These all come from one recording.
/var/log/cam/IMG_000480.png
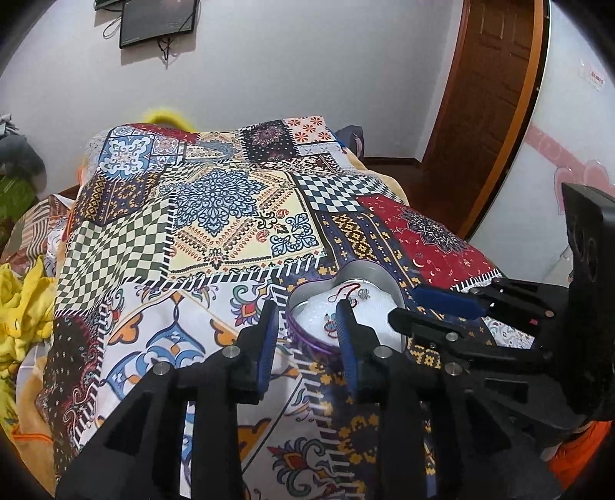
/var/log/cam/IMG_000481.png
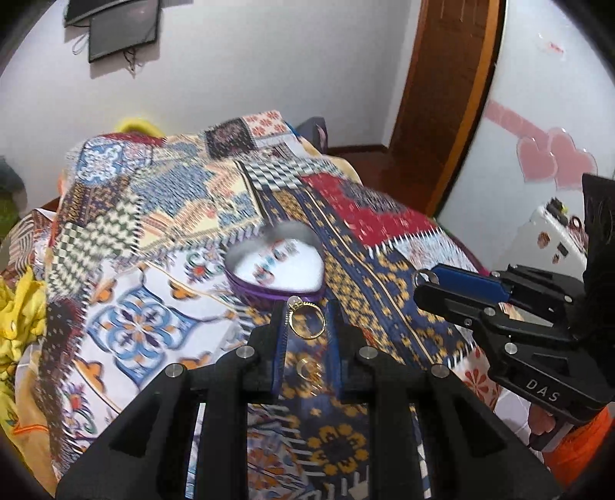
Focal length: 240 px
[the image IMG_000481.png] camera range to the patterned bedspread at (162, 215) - 27.1 centimeters
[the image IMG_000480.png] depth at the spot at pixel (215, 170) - 32.9 centimeters
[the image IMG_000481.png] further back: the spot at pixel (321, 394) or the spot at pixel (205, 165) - the spot at pixel (205, 165)
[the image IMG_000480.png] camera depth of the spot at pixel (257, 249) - 25.1 centimeters
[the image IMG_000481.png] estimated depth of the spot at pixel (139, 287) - 20.0 centimeters
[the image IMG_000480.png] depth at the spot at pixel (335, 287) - 20.5 centimeters
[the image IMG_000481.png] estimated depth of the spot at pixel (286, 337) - 9.4 centimeters
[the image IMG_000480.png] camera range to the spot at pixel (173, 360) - 14.1 centimeters
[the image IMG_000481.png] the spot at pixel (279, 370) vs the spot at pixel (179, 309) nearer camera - the spot at pixel (279, 370)
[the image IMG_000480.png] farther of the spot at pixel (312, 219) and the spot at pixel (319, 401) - the spot at pixel (312, 219)
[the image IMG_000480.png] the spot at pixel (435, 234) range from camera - 29.9 centimeters
